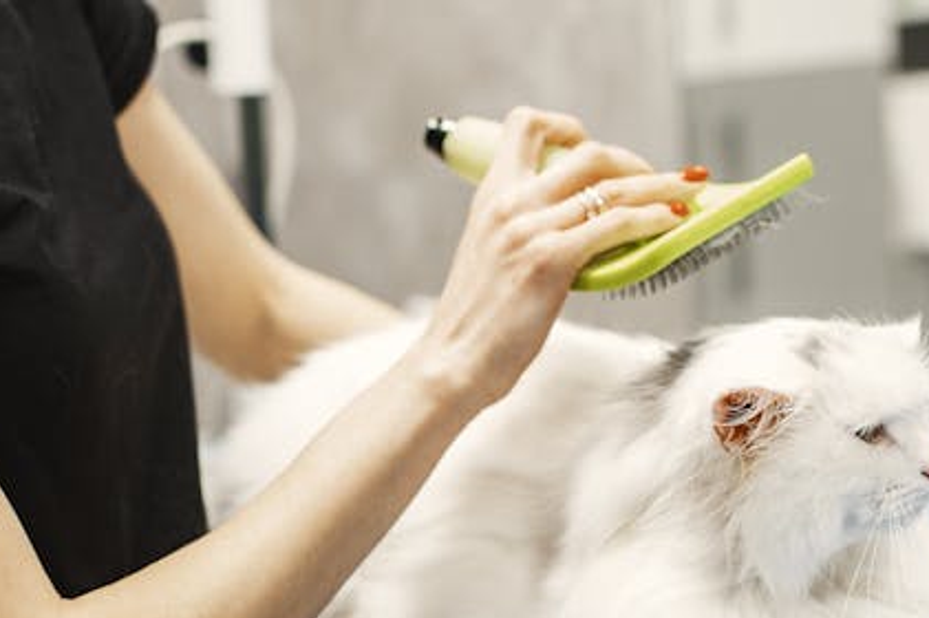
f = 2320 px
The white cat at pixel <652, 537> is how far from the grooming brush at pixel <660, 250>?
Around 14 cm
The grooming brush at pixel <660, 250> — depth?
Around 110 cm
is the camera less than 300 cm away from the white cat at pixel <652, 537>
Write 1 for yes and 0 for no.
1
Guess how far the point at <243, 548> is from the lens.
Around 110 cm
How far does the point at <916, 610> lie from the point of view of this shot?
Around 116 cm
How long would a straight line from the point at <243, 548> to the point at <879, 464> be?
Around 30 cm
